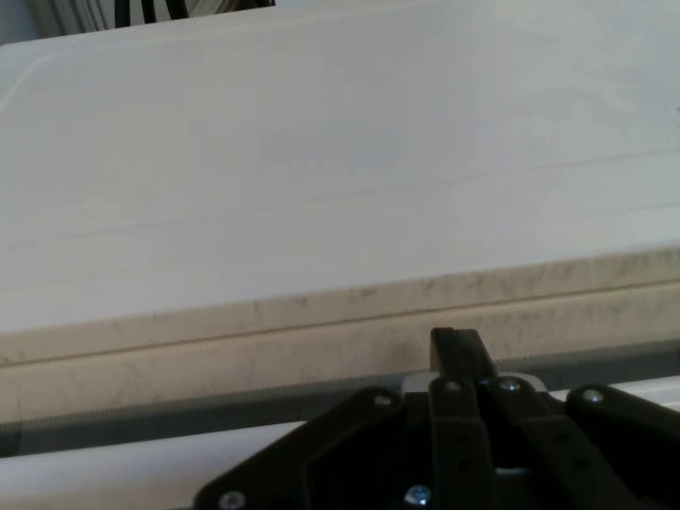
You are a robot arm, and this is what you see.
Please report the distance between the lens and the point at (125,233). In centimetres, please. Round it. 28
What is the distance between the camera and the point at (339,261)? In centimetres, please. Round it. 25
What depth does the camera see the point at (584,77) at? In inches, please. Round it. 13
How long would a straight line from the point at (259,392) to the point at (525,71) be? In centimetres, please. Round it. 22
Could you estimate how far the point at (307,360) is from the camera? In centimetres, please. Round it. 25
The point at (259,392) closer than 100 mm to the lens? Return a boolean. False
